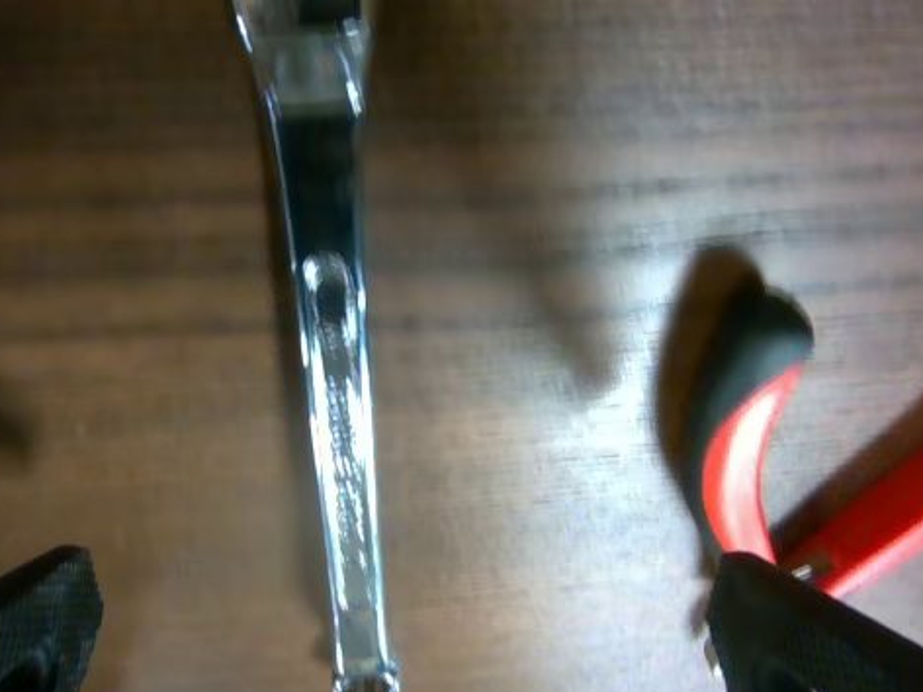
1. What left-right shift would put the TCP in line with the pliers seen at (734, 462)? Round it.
Right 2 inches
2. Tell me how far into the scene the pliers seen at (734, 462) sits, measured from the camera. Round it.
4 inches
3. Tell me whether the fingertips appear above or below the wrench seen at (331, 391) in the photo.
Below
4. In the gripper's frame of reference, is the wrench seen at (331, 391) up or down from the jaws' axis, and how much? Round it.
Up 1 inch
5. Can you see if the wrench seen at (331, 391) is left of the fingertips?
Yep
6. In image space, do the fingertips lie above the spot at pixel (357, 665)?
Yep
